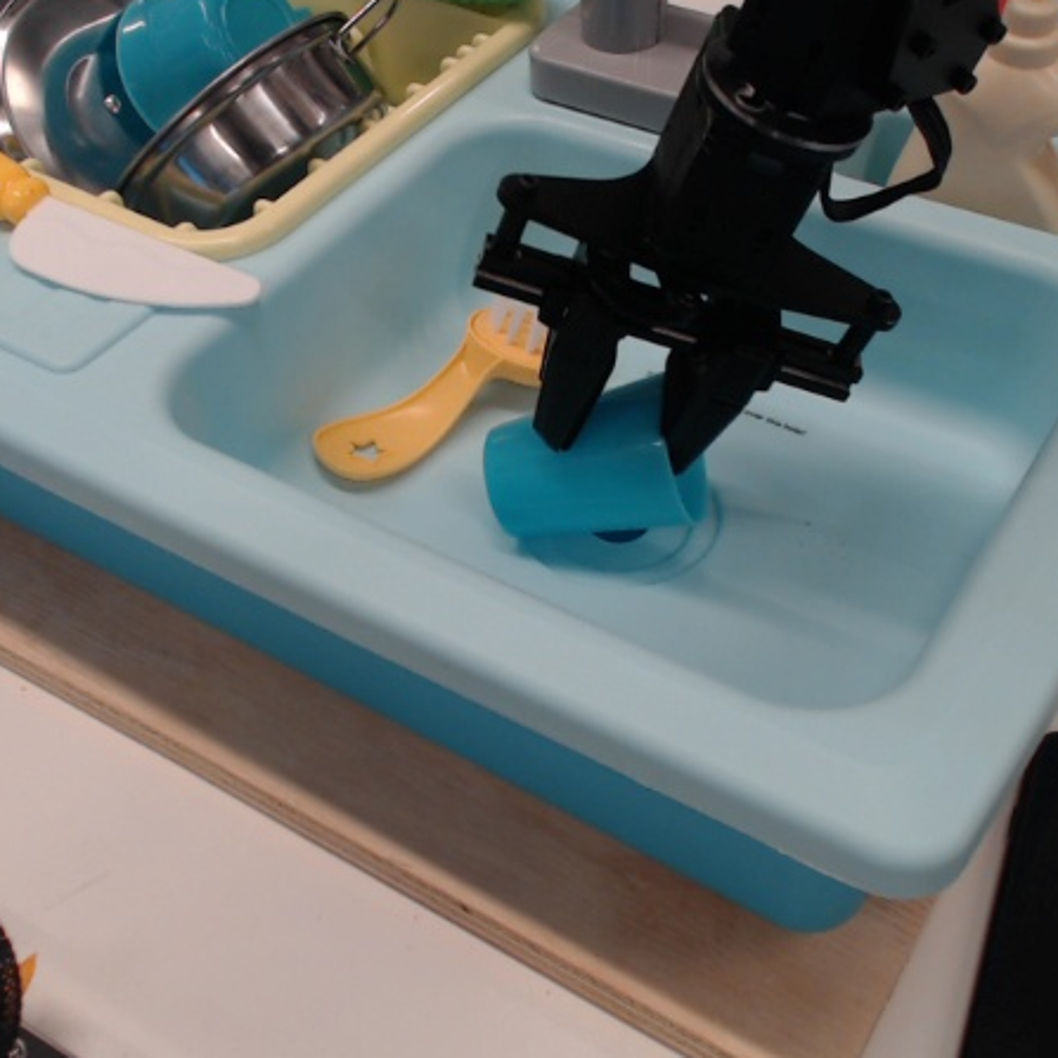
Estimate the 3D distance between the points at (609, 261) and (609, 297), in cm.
0.9
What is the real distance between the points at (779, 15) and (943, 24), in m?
0.033
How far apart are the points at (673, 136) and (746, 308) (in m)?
0.046
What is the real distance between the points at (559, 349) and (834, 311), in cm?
6.7
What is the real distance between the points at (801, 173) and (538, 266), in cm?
6.8
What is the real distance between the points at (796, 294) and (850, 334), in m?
0.024
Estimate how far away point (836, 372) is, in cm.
36.3
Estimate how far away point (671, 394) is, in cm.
39.1
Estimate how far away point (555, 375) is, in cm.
35.9
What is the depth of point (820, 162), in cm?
30.4
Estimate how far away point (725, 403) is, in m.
0.360
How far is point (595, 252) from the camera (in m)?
0.347
